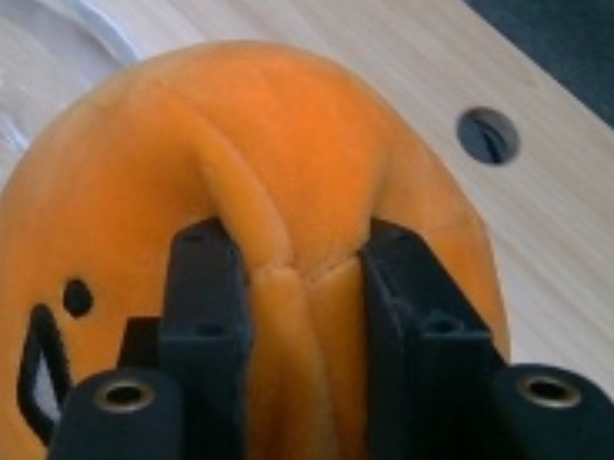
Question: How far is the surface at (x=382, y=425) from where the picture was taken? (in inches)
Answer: around 3in

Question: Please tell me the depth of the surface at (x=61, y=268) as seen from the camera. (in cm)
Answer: around 13cm

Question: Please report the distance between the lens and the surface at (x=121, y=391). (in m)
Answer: around 0.07m

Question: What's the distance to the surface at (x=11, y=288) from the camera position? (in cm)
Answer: around 14cm

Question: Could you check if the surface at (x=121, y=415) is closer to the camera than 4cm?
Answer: no

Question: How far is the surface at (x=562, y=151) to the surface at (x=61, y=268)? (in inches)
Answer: around 19in

